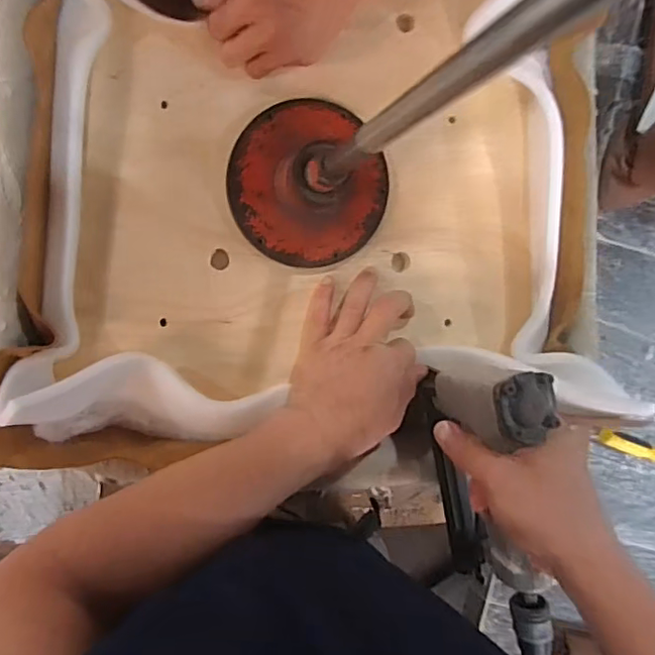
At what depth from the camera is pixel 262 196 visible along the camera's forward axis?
0.490 m

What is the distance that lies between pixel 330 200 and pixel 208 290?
0.132 metres

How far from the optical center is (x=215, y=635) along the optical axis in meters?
0.231

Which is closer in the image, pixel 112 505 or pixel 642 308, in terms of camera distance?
pixel 112 505

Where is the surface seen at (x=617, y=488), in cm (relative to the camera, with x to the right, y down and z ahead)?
(47.3, 27.5, 105.2)

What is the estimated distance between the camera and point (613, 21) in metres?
1.054

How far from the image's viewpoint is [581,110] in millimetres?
549

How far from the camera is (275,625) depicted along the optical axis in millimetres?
252

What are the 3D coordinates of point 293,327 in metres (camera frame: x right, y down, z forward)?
(-0.036, 0.001, 0.513)

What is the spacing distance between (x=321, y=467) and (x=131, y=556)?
0.547ft

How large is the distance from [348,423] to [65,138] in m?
0.328

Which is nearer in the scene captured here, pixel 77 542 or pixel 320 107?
pixel 77 542

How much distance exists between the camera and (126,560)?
0.306 m

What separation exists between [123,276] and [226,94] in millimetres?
183

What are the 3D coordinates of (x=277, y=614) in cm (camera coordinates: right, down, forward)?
(-2.6, 13.5, 26.4)

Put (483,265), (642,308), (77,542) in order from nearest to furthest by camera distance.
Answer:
(77,542) → (483,265) → (642,308)

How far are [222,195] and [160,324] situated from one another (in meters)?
0.128

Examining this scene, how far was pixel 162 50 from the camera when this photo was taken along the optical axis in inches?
18.55

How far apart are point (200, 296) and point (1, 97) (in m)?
0.230

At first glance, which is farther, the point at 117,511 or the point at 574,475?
the point at 574,475

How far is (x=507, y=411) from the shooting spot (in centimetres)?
41.5

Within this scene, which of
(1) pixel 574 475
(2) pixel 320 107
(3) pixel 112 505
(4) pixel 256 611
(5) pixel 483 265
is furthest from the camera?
(5) pixel 483 265

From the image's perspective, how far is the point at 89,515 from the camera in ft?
1.046
